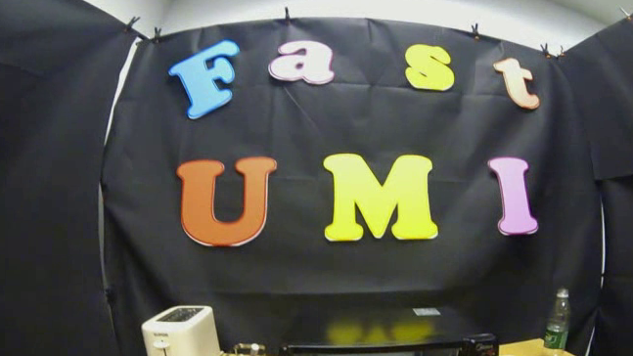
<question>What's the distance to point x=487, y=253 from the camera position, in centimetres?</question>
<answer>80.0</answer>
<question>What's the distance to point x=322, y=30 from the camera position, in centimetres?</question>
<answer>104.2</answer>
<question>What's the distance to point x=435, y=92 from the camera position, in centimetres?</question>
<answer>97.3</answer>
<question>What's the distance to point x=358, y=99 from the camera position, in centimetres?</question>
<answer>95.6</answer>
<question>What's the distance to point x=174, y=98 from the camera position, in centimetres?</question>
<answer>96.4</answer>
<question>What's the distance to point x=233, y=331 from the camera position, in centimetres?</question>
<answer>75.6</answer>
